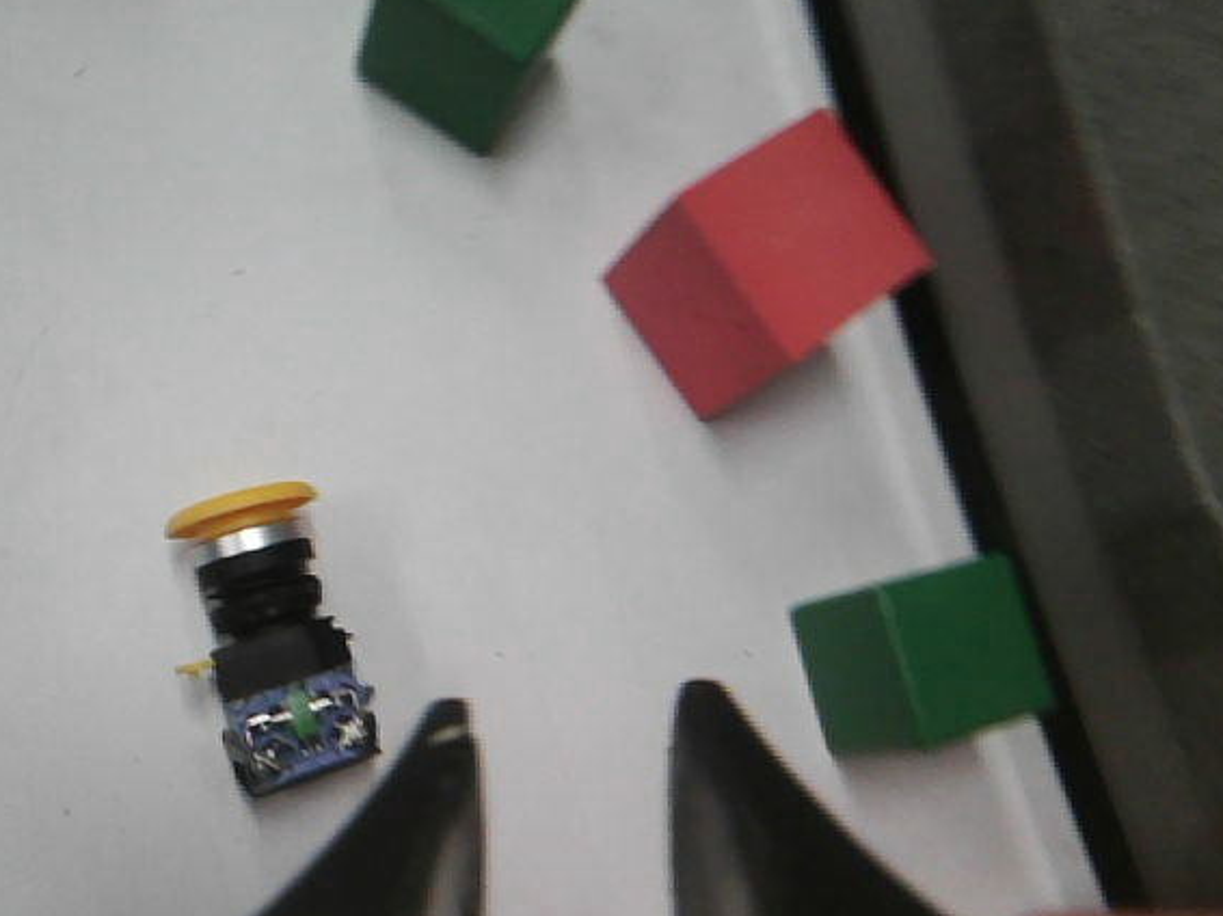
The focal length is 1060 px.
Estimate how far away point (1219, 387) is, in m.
0.291
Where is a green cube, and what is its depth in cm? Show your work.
Location: (923, 659)
Opposite edges: (813, 690), (1032, 630)
Apparent size = √((1032 - 813)² + (690 - 630)²) = 227 px
Real size ≈ 6.6 cm
Distance = focal length · real size / apparent size = 1060 · 6.6 / 227 = 30.8 cm
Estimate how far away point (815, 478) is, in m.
0.355
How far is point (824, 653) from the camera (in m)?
0.327
